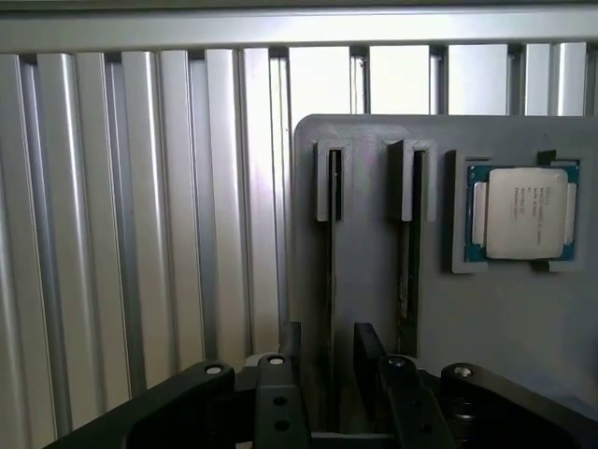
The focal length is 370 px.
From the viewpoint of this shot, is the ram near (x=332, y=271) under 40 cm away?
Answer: yes
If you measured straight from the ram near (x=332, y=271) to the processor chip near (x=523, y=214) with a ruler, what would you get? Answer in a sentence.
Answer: The real-world distance between the ram near (x=332, y=271) and the processor chip near (x=523, y=214) is approximately 9.2 cm.
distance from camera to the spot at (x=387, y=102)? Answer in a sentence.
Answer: From the lens, the spot at (x=387, y=102) is about 18.3 cm away.
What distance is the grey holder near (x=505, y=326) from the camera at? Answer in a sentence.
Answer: The grey holder near (x=505, y=326) has a depth from the camera of 18.7 cm.
